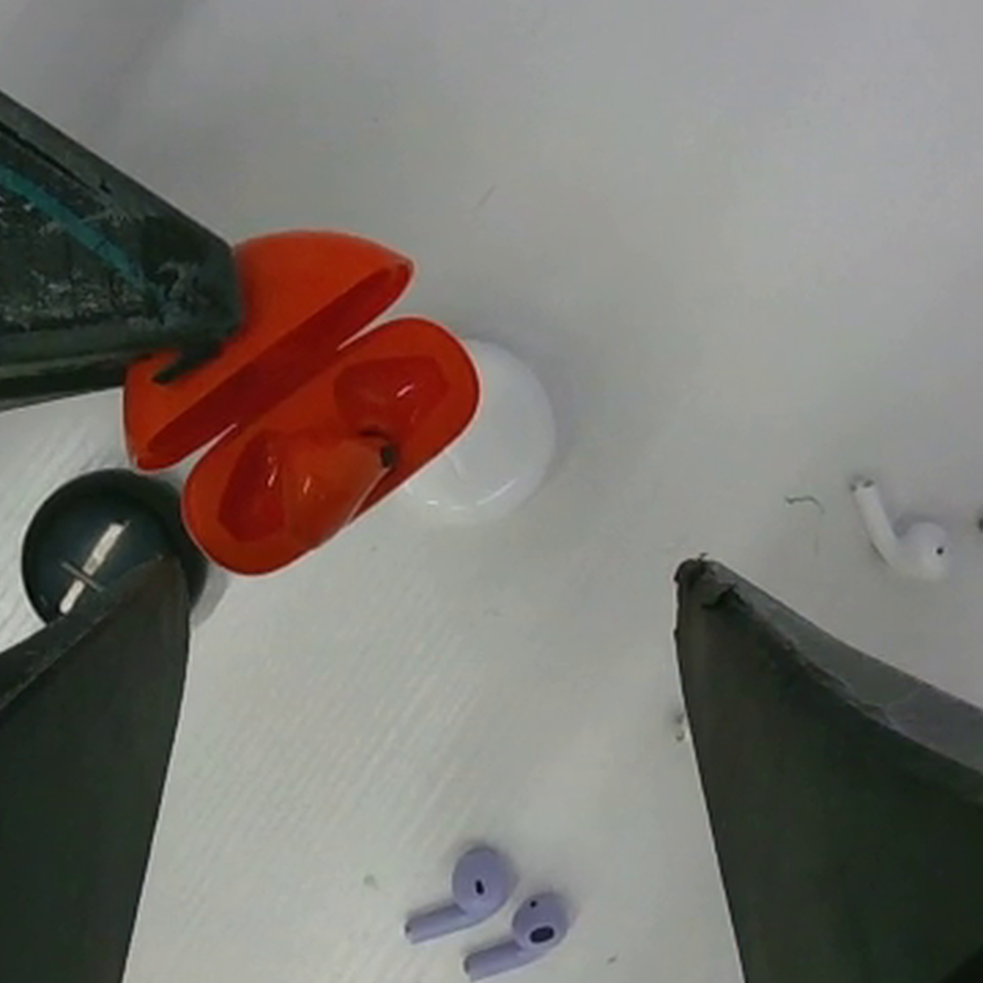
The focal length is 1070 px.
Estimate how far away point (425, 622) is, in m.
0.295
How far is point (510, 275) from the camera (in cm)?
29.8
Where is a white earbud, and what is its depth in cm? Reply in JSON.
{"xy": [915, 551], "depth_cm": 28.6}
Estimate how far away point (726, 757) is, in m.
0.124
